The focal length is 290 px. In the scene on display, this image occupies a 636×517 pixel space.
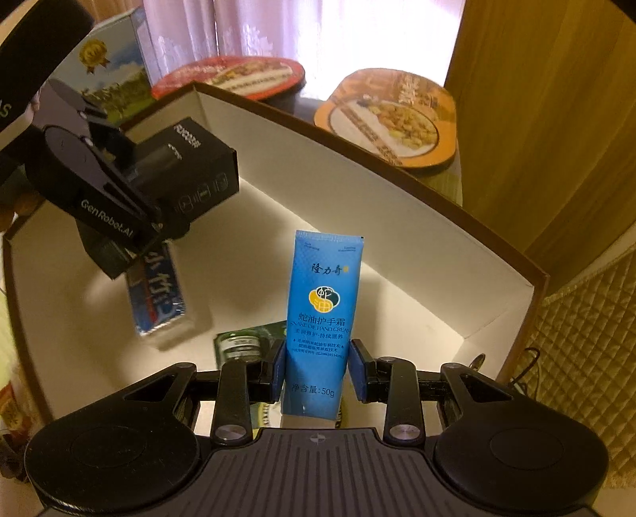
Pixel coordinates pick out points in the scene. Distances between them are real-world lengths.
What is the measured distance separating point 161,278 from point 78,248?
0.405ft

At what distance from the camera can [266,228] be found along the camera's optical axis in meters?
0.286

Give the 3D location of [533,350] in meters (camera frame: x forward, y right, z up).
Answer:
(0.528, 0.489, -0.168)

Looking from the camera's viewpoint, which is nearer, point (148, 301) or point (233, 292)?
point (148, 301)

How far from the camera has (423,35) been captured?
2.609 ft

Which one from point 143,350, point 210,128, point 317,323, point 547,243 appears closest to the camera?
point 317,323

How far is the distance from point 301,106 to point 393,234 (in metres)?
0.188

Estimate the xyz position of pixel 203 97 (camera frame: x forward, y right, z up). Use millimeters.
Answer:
(245, -114, 180)

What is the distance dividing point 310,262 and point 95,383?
23.9 cm

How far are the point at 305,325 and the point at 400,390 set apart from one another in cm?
7.3

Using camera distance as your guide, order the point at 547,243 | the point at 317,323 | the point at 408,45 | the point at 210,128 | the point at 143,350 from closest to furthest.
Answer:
the point at 317,323 < the point at 143,350 < the point at 210,128 < the point at 547,243 < the point at 408,45

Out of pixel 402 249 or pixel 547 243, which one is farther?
pixel 547 243

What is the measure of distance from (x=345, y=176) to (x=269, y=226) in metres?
0.113

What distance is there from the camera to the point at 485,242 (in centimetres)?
14.8

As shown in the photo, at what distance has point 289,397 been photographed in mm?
133

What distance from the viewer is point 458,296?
0.198 metres

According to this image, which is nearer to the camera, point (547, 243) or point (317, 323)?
point (317, 323)

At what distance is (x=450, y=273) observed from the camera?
0.617 ft

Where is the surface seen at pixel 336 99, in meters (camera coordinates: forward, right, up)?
(0.254, 0.019, 0.172)

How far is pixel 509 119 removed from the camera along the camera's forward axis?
0.325 metres

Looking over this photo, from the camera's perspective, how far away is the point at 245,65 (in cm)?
29.7

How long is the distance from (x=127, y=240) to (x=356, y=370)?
13.4 centimetres

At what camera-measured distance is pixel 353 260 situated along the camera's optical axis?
152 millimetres
